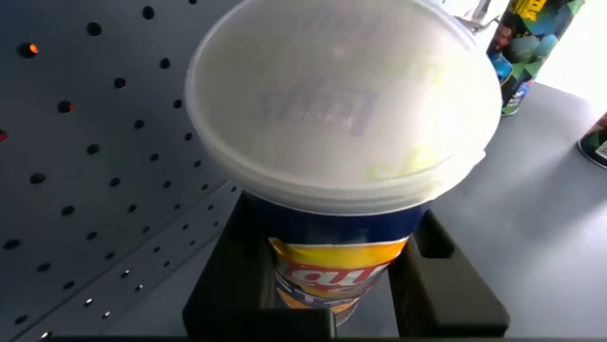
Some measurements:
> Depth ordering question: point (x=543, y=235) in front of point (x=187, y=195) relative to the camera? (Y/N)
N
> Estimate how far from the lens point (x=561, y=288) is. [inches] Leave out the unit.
9.3
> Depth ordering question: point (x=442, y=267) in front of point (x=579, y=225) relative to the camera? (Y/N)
Y
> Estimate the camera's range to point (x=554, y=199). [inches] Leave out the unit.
11.7
